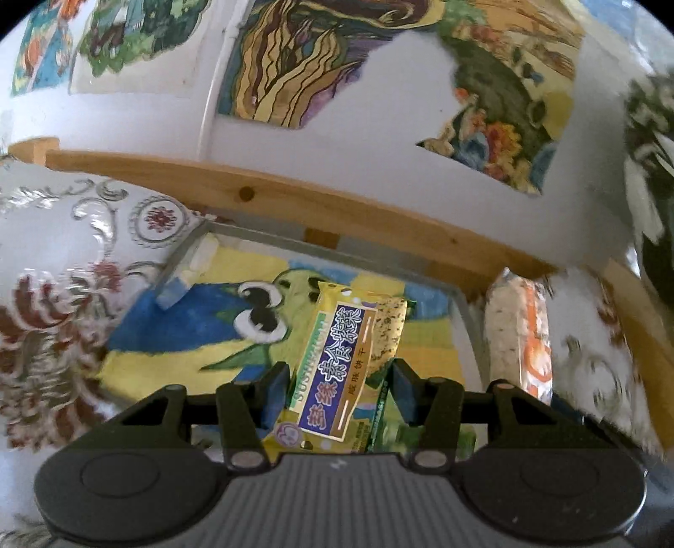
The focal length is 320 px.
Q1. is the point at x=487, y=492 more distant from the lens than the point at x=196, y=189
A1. Nope.

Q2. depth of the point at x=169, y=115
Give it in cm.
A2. 35.7 centimeters.

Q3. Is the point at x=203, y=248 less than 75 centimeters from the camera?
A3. Yep.

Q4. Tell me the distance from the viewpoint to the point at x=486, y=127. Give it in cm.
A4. 38.8 centimeters.

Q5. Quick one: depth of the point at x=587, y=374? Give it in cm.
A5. 26.5 centimeters.

